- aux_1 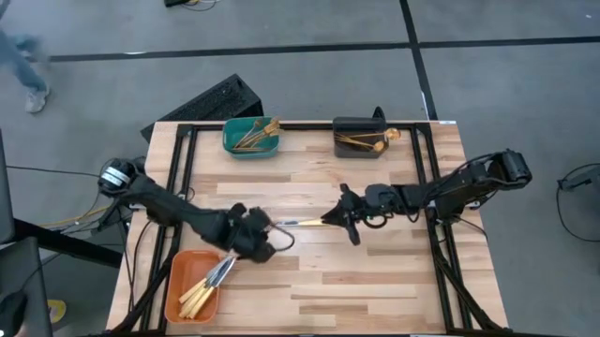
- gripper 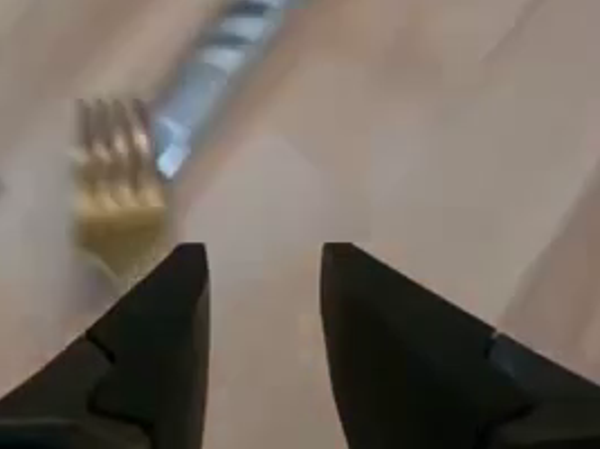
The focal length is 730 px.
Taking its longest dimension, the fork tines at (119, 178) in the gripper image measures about 50 mm.
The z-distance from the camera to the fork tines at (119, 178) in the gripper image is 206 mm.
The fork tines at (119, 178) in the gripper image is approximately 26 mm in width.
